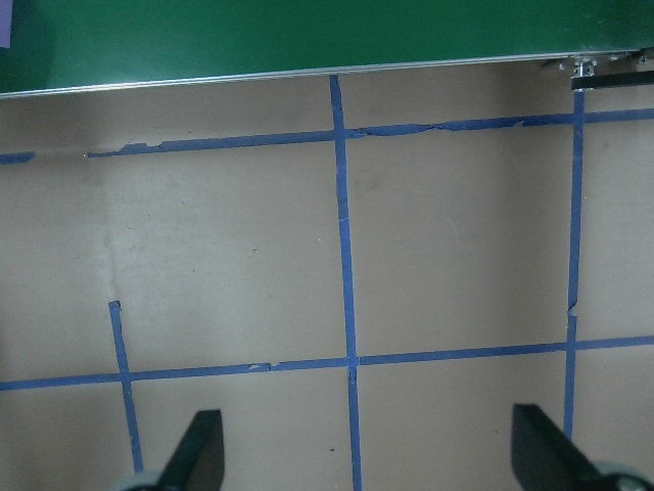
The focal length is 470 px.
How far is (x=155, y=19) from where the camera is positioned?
0.38 m

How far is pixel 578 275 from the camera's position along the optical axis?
50.1cm

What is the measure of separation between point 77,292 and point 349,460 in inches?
13.83

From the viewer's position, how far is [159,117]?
46.4 centimetres

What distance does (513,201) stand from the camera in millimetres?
485

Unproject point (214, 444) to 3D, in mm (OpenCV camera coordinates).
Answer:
(-34, 57, 136)

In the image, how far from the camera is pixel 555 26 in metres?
0.39

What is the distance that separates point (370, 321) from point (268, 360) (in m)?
0.12

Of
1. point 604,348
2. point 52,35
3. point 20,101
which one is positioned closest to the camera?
point 52,35

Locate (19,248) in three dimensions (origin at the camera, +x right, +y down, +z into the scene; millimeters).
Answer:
(-321, 3, 486)

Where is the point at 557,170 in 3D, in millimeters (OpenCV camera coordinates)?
(230, -76, 480)

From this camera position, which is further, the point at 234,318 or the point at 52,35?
the point at 234,318

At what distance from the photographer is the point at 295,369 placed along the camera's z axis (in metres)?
0.52

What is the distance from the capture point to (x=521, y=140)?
0.47m

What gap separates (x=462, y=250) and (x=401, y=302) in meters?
0.08

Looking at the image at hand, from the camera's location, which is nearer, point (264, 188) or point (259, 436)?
point (264, 188)

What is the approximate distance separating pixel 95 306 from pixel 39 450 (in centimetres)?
18.8

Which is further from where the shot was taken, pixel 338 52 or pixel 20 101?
pixel 20 101

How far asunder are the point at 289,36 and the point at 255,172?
0.14m

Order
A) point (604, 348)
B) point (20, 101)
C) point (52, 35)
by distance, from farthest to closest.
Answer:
point (604, 348)
point (20, 101)
point (52, 35)

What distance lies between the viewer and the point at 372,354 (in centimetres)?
51.4

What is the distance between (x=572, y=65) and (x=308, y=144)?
0.835 ft

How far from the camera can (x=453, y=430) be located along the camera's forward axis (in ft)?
1.75
